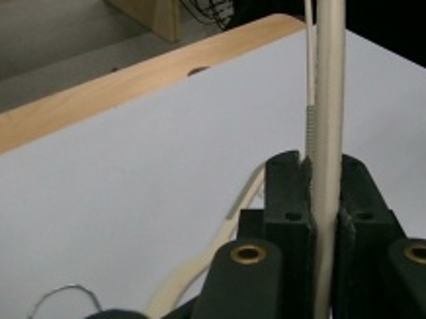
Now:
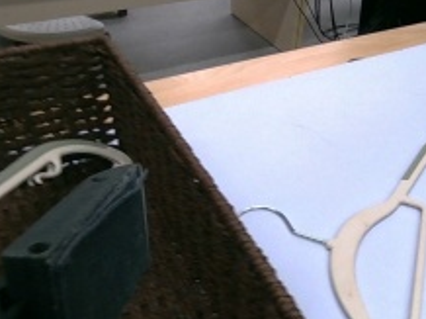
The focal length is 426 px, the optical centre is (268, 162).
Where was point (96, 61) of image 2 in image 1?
out of view
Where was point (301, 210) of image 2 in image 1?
[112, 280]
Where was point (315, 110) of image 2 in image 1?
[140, 146]
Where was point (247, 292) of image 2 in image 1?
out of view
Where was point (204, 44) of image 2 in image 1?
[74, 37]
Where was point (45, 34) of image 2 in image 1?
out of view
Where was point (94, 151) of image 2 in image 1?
out of view
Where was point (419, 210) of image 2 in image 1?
hidden
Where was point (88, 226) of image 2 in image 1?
on the gripper
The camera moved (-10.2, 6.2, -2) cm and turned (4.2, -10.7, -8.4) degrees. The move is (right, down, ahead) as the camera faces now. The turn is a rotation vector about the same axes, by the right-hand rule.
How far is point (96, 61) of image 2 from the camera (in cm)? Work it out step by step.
In image 1: out of view, so can't triangulate
Estimated depth: about 33.3 cm
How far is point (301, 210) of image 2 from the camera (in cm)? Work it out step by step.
In image 1: (112, 280)
Lens distortion: small
Without the rotation = (112, 280) rotated by (-4.2, 10.7, 8.4) degrees = (178, 289)
Parallax in x = 178 - 301 = -123 px
Pixels from centre = 178 - 268 = -90 px
Depth = (focal length * move right - pixels from centre * move ahead) / parallax = (426 * (-10.2) - (-90) * (-2)) / (-123) = (-4345.2 - 180) / (-123) = -4525.2 / (-123) = 36.8 cm
